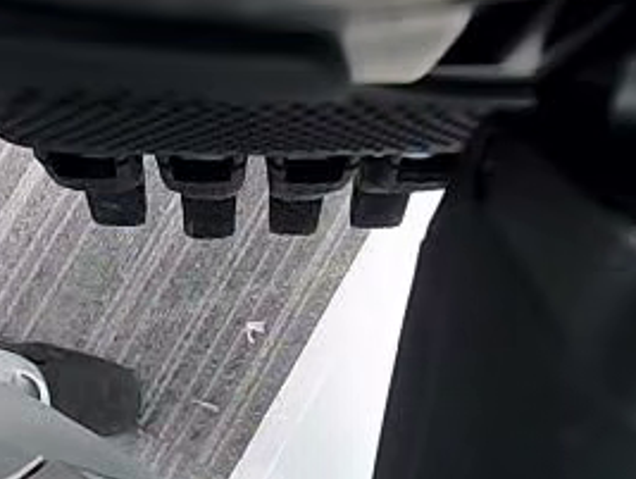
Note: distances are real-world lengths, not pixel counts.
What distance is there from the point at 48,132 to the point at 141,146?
0.010 m

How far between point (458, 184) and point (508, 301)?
0.040 feet

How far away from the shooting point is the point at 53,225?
21.29 inches

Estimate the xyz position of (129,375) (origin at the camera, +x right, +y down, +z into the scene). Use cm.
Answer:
(-14.8, 10.7, 54.2)

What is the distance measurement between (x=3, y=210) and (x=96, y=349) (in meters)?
0.127

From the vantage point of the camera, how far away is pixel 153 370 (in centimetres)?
55.1

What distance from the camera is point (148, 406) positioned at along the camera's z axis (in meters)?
0.546

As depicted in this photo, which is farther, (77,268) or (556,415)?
(77,268)

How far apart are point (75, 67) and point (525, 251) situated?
0.125 feet

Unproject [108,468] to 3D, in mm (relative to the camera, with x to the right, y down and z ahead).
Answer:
(-43, 47, 138)

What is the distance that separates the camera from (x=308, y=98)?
0.212ft

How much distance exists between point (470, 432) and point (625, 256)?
17 millimetres

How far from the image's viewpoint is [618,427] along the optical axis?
44 millimetres

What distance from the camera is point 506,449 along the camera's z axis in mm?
50

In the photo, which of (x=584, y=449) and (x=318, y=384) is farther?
(x=318, y=384)

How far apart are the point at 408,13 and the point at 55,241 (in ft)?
1.733

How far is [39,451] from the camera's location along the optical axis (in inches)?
4.69

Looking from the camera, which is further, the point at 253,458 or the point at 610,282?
the point at 253,458

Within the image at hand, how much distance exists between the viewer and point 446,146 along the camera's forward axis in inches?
3.19

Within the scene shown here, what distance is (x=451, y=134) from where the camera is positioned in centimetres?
7.6

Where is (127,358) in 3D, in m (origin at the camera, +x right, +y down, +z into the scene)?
(-0.151, 0.094, 0.545)
